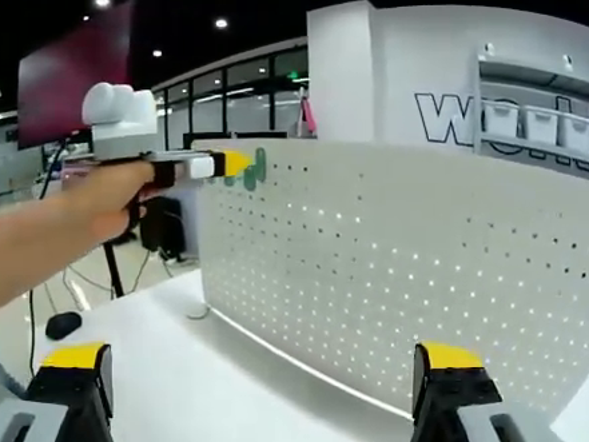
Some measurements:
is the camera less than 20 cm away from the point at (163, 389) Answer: no
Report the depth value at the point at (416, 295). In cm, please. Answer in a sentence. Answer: The depth is 29.9 cm.
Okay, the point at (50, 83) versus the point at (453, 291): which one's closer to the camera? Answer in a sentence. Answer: The point at (453, 291) is the nearer one.
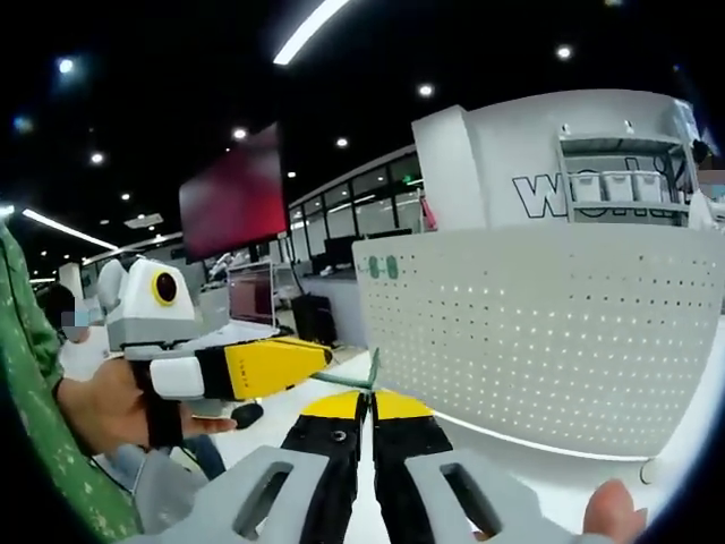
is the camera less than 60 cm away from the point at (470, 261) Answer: yes
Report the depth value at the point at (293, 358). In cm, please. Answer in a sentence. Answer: The depth is 10.3 cm.
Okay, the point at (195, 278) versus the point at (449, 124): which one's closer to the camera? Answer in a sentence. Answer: The point at (449, 124) is the nearer one.
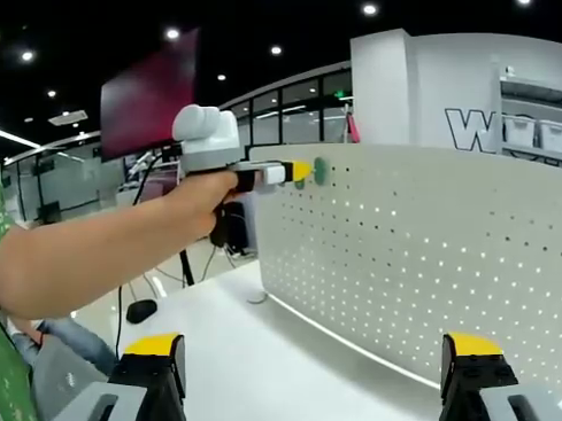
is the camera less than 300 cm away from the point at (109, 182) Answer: no
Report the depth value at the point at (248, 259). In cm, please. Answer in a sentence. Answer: The depth is 258.9 cm.
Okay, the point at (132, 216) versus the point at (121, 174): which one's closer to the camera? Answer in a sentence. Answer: The point at (132, 216) is the nearer one.
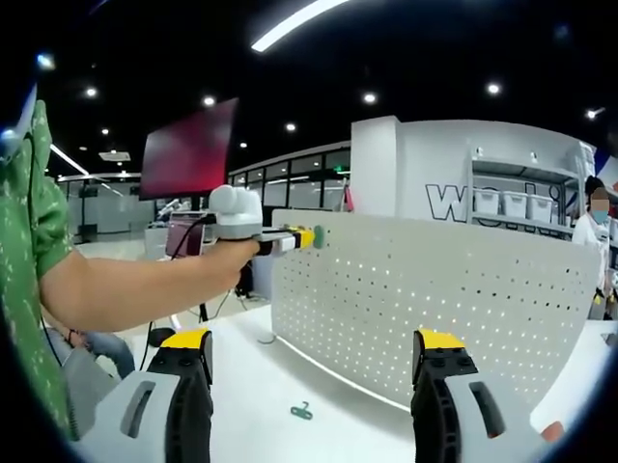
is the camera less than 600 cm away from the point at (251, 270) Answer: yes
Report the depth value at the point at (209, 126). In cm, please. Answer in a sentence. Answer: The depth is 58.7 cm.
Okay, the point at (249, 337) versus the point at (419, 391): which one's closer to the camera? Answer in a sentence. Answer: The point at (419, 391) is the nearer one.
